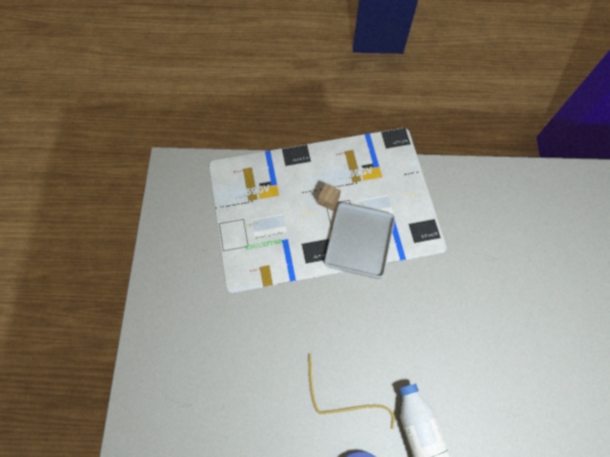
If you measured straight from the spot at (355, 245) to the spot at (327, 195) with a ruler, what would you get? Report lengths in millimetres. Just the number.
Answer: 107
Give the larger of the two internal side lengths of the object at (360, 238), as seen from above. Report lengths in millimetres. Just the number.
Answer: 124
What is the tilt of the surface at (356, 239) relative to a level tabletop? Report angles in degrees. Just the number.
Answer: 0
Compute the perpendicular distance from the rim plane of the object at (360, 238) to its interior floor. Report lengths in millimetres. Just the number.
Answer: 14
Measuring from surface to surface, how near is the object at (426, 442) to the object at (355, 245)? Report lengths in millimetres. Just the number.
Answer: 188
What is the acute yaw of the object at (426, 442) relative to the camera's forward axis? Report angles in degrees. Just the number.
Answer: 16
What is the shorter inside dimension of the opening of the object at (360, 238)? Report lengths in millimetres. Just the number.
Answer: 106
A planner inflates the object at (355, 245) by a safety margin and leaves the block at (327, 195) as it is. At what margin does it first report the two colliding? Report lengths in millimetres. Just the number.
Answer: 6
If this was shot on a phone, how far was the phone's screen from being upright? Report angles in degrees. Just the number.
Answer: 69
